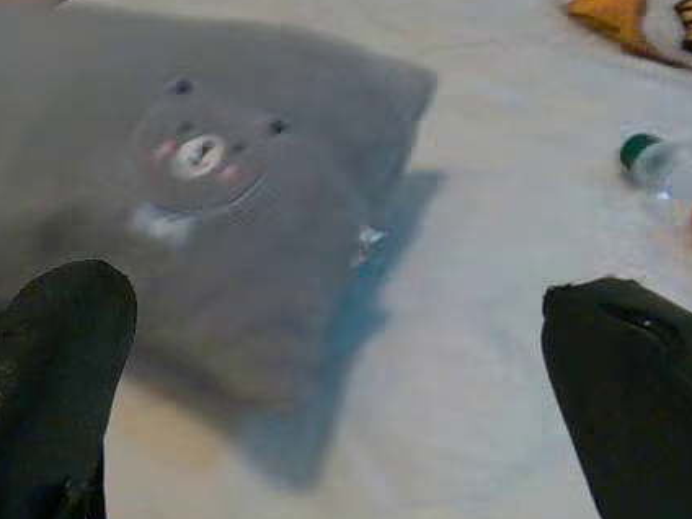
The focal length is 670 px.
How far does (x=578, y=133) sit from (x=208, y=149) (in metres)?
0.371

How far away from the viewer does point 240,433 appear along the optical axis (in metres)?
0.363

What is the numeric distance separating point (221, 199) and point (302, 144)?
0.194ft

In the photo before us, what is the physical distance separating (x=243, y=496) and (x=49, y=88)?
0.249 meters

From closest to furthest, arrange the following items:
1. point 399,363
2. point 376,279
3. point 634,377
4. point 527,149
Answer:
point 634,377 < point 399,363 < point 376,279 < point 527,149

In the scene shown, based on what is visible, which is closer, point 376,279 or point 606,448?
point 606,448

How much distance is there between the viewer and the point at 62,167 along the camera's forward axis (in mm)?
332

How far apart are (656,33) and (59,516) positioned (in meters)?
0.740

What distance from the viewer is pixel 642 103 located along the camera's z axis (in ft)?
2.043

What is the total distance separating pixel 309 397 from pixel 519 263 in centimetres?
17.5

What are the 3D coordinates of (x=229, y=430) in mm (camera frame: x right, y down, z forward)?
(-65, 94, 365)

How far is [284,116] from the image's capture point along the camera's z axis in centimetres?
35.9

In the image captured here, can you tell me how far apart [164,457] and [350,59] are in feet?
0.854

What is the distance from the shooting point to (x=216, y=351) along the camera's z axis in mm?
311

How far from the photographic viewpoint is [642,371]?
79mm

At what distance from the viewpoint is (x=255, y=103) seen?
1.180ft

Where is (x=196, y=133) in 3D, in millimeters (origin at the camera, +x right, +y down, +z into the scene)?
(-77, -65, 339)

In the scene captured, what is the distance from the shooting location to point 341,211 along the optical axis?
0.356 meters

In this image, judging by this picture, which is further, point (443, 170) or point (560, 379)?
point (443, 170)

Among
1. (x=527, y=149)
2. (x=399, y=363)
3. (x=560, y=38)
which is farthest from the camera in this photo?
(x=560, y=38)

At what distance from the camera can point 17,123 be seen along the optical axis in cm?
35.3

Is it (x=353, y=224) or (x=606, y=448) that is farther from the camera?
(x=353, y=224)

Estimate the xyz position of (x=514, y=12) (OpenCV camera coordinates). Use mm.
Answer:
(205, -303, 833)
